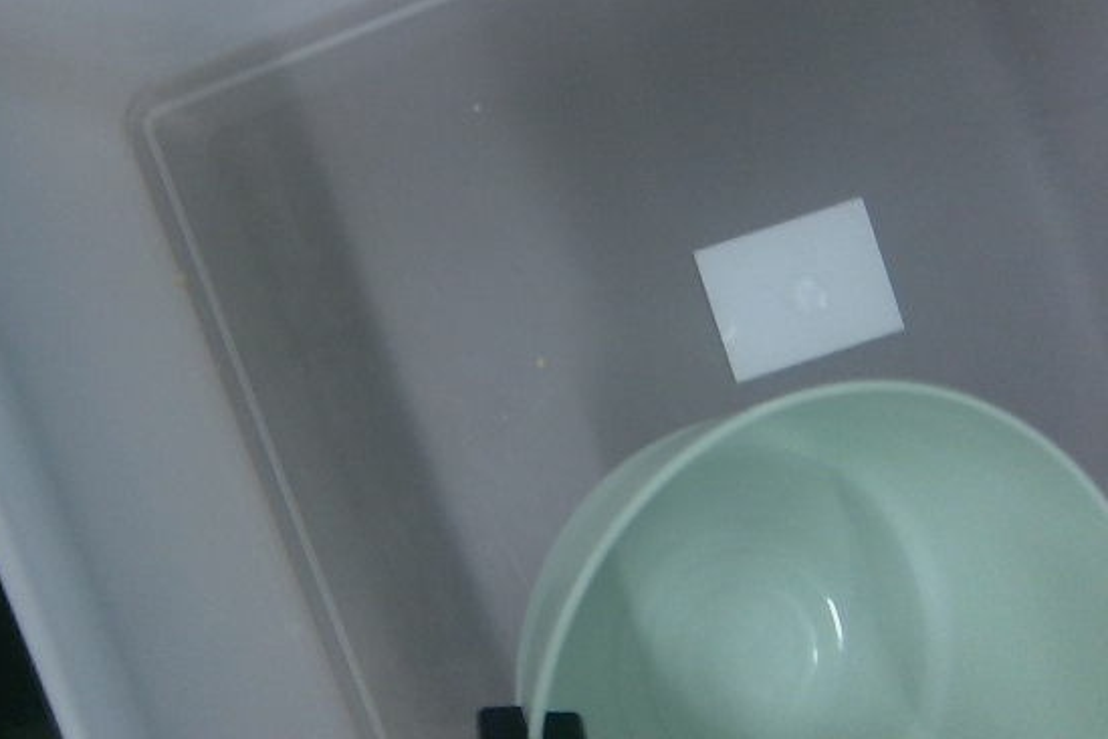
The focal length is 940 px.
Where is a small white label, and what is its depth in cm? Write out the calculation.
Location: (773, 326)
Edges: (714, 318), (883, 263)
Apparent size = sqrt((883 - 714)^2 + (318 - 263)^2) = 178 px
True size: about 4.5 cm
Depth = focal length * true size / apparent size = 940 * 4.5 / 178 = 23.8 cm
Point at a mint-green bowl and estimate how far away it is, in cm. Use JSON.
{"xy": [858, 558], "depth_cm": 21.0}
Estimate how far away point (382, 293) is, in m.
0.24
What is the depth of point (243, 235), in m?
0.24
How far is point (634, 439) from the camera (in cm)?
24.1
